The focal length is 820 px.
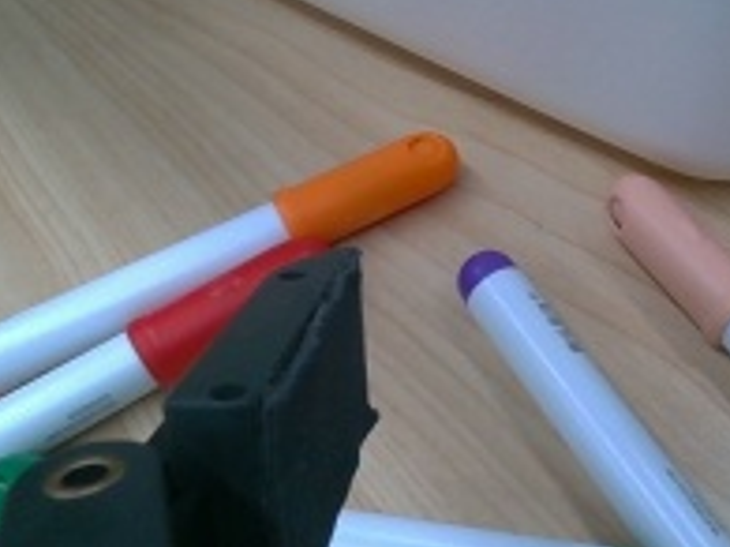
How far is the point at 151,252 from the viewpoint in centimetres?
22.1

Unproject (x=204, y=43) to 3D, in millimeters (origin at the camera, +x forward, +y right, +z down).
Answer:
(268, -49, -73)

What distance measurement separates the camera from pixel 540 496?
0.16 meters

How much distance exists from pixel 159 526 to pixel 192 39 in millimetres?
229

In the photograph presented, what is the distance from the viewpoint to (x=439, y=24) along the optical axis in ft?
0.71

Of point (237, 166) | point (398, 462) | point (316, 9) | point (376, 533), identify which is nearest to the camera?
point (376, 533)

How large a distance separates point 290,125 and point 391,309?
7.2cm

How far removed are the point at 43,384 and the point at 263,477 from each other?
0.428ft

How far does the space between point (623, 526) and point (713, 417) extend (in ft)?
0.10

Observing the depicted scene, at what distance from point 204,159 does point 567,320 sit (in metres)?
0.11

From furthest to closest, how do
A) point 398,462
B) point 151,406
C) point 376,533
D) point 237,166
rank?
point 237,166 > point 151,406 > point 398,462 > point 376,533

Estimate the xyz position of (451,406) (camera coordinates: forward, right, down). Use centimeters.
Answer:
(17.9, 1.9, 2.9)

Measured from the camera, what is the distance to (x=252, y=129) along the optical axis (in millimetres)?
241

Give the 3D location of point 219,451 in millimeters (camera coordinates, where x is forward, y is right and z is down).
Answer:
(72, -12, 15)

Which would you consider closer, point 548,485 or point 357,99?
point 548,485

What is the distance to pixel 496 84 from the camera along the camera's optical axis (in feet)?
0.72

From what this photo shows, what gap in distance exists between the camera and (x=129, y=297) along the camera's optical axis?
0.20 metres

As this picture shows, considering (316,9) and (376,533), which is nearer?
(376,533)

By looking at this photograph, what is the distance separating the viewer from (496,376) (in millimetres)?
181

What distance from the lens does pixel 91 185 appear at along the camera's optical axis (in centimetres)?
23.9

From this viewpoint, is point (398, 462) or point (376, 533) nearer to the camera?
point (376, 533)

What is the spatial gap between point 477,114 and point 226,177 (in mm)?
71

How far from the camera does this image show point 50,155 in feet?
0.82
